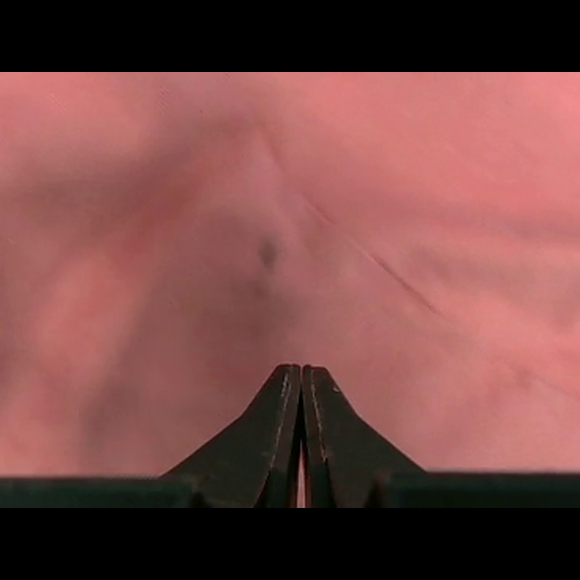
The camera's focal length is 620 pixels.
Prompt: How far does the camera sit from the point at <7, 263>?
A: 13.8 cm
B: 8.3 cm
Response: A

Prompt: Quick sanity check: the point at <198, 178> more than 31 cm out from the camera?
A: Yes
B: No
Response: B

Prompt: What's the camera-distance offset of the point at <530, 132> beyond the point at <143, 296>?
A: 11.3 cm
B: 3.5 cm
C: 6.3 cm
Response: B

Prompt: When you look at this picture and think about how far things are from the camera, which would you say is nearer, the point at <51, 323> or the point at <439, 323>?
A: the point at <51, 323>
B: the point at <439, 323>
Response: A

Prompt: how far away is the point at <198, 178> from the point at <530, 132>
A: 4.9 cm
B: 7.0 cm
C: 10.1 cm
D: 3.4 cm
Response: C

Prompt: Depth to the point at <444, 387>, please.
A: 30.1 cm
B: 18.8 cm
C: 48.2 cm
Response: B

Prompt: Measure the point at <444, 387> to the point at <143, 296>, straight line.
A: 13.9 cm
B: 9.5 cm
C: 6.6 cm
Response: B

